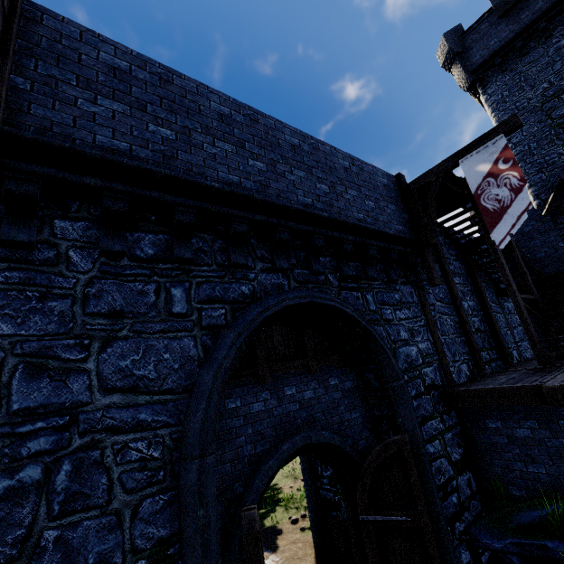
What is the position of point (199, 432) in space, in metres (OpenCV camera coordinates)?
(-1.10, 2.00, 3.86)

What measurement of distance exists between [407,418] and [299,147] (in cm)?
687

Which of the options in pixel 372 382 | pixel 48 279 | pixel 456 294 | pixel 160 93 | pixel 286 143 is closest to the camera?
pixel 48 279

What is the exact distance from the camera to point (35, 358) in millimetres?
3346

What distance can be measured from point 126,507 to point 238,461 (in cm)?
217

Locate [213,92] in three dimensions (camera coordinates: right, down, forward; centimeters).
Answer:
(-140, -390, 595)

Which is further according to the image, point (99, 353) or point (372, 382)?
point (372, 382)

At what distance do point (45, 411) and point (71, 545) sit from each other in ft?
4.53

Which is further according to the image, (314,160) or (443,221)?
(443,221)

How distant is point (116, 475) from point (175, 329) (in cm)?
186

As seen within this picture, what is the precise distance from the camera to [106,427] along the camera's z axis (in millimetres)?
3502

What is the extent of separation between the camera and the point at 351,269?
23.5 ft

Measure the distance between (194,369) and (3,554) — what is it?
242 cm

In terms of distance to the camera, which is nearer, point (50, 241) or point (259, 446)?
point (50, 241)

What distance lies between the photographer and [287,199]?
617cm

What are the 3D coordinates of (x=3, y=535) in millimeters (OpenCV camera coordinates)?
(-2658, 2417, 2784)

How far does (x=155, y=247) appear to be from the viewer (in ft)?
15.2

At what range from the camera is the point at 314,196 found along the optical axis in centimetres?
678

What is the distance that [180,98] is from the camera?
536cm

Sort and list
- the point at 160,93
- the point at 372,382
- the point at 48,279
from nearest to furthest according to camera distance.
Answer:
the point at 48,279, the point at 160,93, the point at 372,382

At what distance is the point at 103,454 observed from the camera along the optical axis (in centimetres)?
341

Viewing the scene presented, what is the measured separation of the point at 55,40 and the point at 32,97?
1235mm

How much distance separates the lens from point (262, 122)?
259 inches
